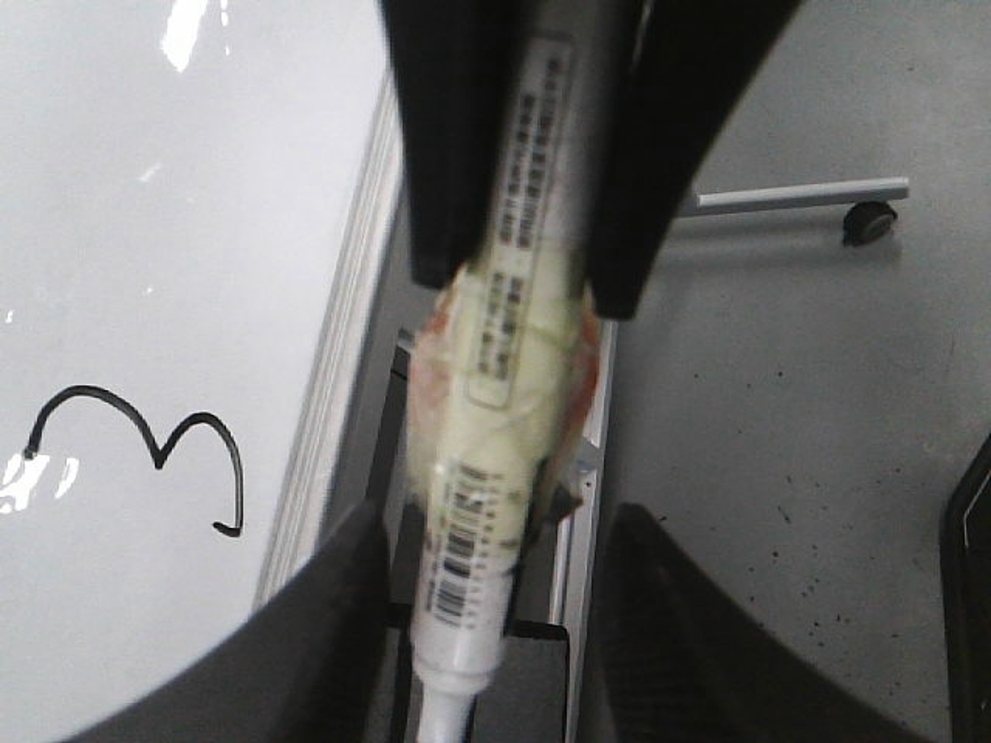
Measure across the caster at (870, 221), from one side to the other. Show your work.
Physical span ≈ 5.6 cm
Edges: (870, 202), (870, 242)
Apparent span = 242 − 202 = 40 px
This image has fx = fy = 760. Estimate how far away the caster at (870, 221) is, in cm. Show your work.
Distance from the camera = focal length × physical span / apparent span = 760 × 5.6 / 40 = 106.4 cm
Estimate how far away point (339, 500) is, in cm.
30.8
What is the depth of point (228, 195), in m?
0.304
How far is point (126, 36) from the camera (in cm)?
29.5
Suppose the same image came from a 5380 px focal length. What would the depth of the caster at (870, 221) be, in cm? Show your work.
Distance from the camera = focal length × physical span / apparent span = 5380 × 5.6 / 40 = 753.2 cm
